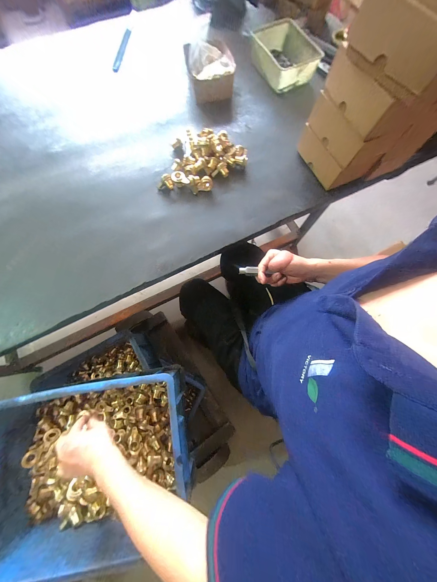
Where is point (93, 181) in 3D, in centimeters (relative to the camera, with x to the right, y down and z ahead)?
(-33.2, -29.3, 50.6)

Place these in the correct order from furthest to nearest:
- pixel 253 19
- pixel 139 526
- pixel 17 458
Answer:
1. pixel 253 19
2. pixel 17 458
3. pixel 139 526

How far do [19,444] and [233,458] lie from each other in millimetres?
730

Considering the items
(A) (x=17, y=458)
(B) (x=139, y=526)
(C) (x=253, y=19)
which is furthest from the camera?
(C) (x=253, y=19)

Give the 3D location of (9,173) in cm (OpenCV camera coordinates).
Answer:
(-56.3, -31.7, 51.2)

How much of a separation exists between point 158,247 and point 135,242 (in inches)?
2.25

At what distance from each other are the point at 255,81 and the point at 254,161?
0.305 metres

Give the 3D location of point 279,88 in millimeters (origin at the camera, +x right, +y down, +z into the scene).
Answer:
(192, -642, 602)

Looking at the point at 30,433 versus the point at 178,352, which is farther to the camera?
the point at 178,352

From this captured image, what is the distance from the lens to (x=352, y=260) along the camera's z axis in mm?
402

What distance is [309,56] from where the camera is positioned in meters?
0.612

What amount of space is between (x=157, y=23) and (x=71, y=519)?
58.06 inches

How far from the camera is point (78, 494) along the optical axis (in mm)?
406

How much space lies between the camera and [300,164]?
53.2cm

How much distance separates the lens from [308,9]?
2.136 ft

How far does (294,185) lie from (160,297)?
0.719m

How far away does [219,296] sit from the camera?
25.52 inches

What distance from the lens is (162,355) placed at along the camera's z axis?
0.831 meters

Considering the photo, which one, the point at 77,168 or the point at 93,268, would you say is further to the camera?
the point at 77,168

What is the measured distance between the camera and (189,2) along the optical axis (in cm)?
62.2

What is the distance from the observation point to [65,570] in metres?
0.337

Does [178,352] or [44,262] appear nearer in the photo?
[44,262]

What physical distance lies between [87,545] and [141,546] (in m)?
0.257
